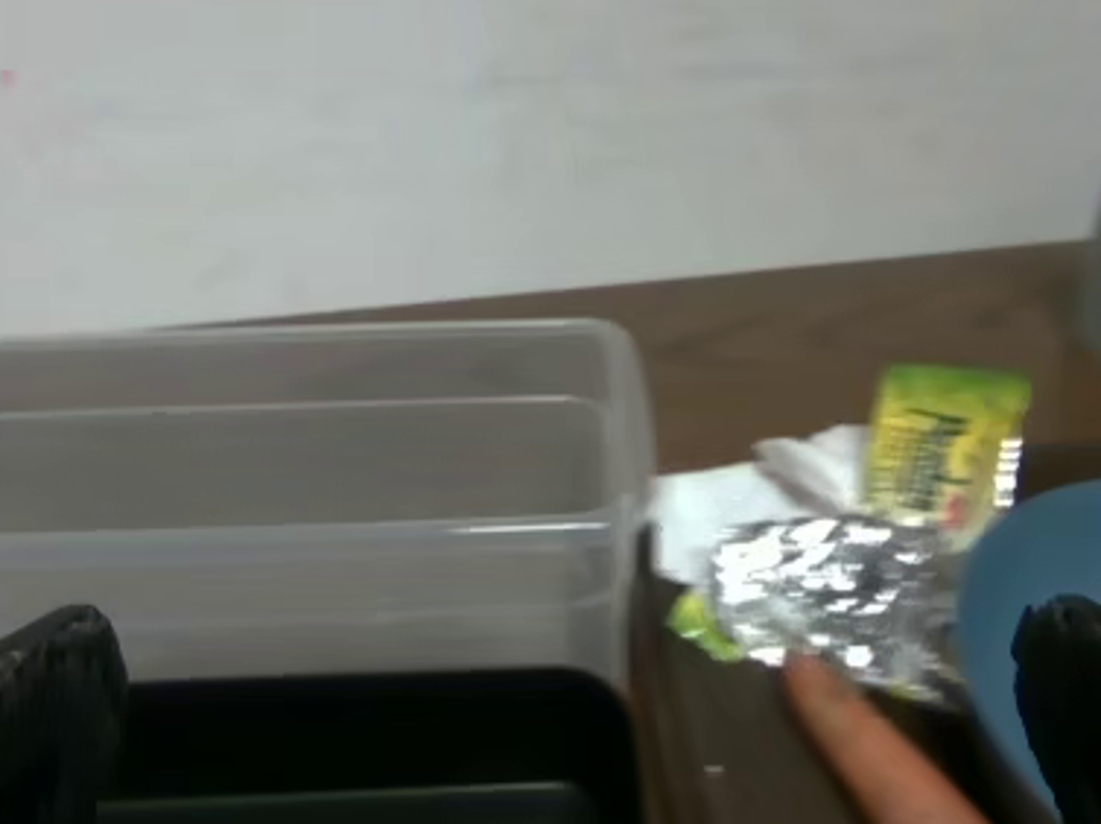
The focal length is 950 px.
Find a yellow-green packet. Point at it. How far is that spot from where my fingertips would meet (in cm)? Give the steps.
Where the fingertips would meet: at (561, 653), depth ≈ 9.5 cm
Yellow-green packet: at (950, 407), depth ≈ 36.1 cm
Ahead = object depth − fingertip depth = 36.1 − 9.5 = 26.6 cm
Right of the fingertips ≈ 14.6 cm
Down from the fingertips ≈ 0.1 cm
Total distance = √(ahead² + right² + down²) = √(26.6² + 14.6² + 0.1²) = 30.3 cm
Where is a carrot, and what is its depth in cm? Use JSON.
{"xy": [860, 740], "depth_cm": 28.6}
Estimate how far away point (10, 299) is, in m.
0.589
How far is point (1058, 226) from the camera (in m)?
0.688
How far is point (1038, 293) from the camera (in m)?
0.624
